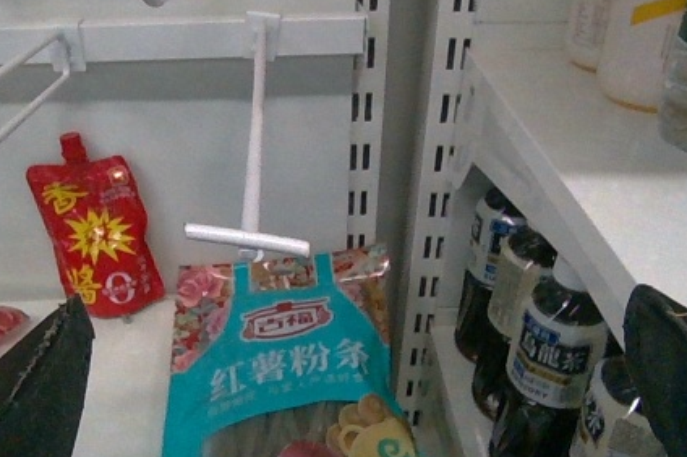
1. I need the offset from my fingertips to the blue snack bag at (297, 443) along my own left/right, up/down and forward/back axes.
Left by 0.5 centimeters; down by 29.5 centimeters; forward by 20.6 centimeters.
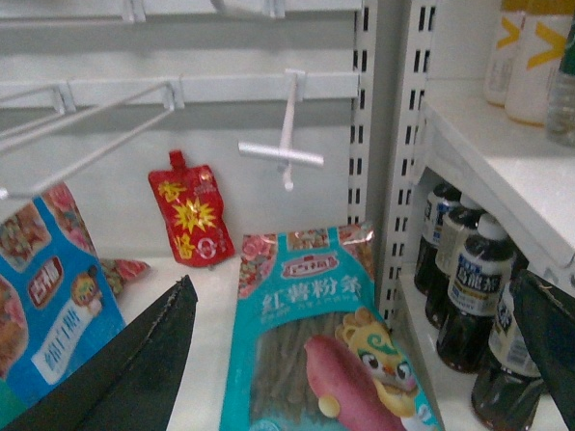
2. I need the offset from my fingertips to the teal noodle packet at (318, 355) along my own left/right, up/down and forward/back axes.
Left by 0.5 centimeters; down by 25.1 centimeters; forward by 18.2 centimeters.
